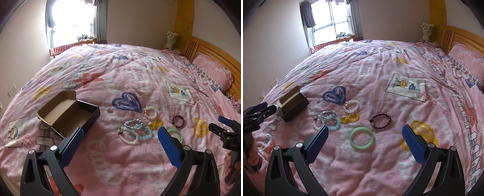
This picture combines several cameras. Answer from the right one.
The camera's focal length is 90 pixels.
### What's the camera depth reading for the point at (342, 73) in cm? No need to be exact. Tell me briefly.
The point at (342, 73) sits about 53 cm away.

### Please report how much more distance separates the camera from the point at (390, 25) than from the point at (333, 138). Answer in cm. No need to be exact. Tell me briefly.
Depth difference is 110 cm.

### What distance separates the point at (313, 37) from the camera in cm? No need to be exact. Tell me briefly.
The depth is 225 cm.

